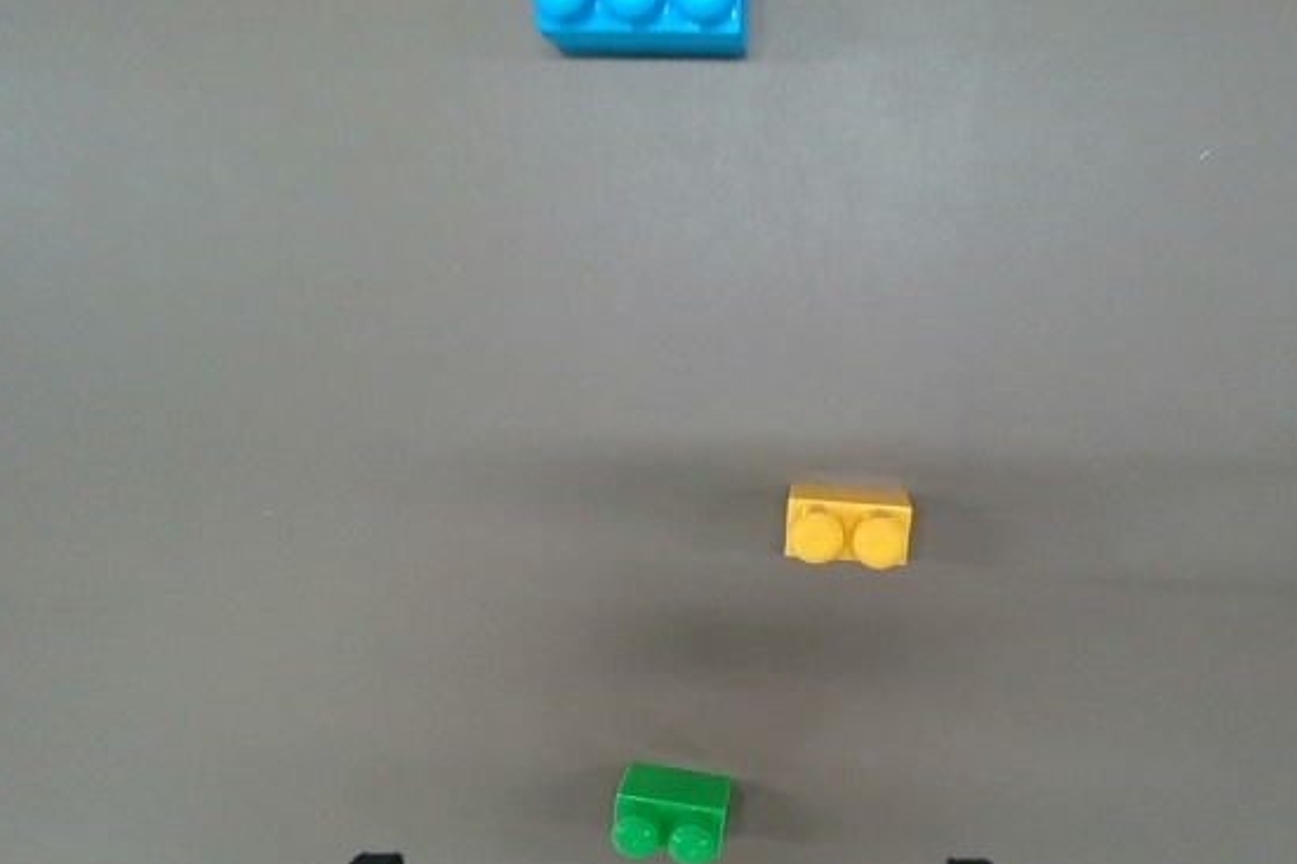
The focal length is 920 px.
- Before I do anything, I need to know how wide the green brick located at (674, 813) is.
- Around 62 mm
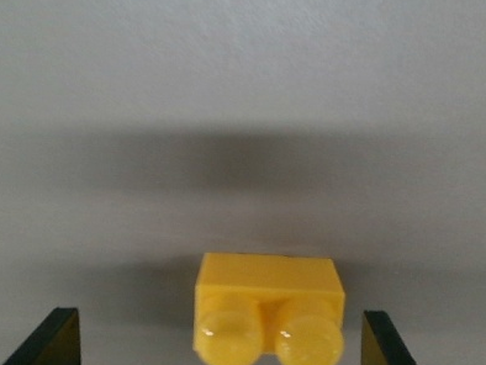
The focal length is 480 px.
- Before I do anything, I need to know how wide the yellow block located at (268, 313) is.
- Around 64 mm
